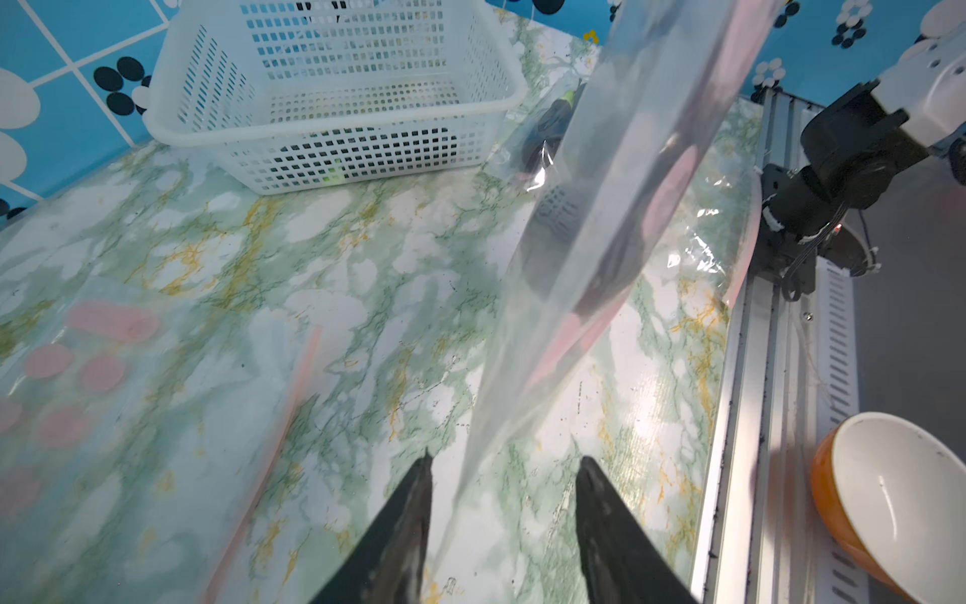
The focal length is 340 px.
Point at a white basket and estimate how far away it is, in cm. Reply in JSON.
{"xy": [327, 93], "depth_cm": 49.7}
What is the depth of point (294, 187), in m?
0.385
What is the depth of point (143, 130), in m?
0.438
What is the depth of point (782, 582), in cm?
26.4
